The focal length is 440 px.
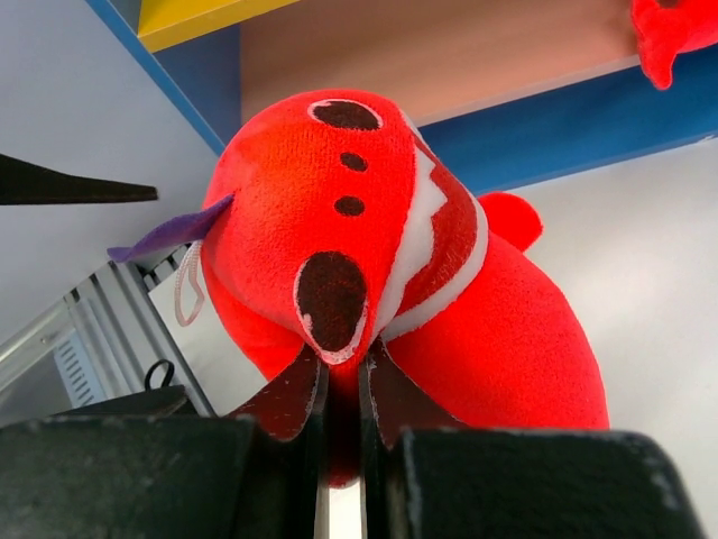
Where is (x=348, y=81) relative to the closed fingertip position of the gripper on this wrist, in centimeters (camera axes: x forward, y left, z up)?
(24.2, 0.6, 19.1)

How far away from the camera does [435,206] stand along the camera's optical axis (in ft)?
0.413

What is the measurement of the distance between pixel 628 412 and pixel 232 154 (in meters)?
0.376

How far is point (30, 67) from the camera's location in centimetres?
37.9

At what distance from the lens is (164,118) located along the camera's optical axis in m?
0.481

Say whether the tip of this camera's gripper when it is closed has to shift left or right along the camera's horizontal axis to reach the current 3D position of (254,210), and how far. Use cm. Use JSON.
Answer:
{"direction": "left", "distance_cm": 2.4}

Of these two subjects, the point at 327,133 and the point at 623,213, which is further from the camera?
the point at 623,213

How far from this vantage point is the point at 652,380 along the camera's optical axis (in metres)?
0.363

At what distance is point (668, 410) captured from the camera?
1.155 ft

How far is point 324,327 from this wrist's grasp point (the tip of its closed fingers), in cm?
4.5

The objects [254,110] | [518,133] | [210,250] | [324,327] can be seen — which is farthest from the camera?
[518,133]

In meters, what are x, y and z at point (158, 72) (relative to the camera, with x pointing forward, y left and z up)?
(0.286, 0.131, 0.132)

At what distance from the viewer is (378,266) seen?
0.109 meters

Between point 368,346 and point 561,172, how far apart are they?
0.421 metres

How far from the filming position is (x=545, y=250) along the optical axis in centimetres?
43.1

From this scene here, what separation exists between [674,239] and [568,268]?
0.324 feet

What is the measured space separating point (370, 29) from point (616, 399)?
15.53 inches

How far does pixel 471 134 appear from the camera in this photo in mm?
496

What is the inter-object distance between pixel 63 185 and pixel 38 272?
1.557 feet

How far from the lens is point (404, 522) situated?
0.030 m

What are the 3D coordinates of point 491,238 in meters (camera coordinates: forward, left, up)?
(0.146, -0.044, 0.011)

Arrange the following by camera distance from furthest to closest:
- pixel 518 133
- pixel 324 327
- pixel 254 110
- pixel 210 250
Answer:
1. pixel 518 133
2. pixel 254 110
3. pixel 210 250
4. pixel 324 327

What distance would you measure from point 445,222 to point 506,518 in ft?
0.338

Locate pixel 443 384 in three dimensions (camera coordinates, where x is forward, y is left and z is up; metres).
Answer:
(0.126, -0.024, -0.032)

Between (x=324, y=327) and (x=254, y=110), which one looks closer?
(x=324, y=327)

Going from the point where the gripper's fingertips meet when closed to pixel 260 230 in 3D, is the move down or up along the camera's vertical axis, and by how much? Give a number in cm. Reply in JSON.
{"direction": "up", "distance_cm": 3.1}

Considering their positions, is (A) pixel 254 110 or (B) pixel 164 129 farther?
(B) pixel 164 129
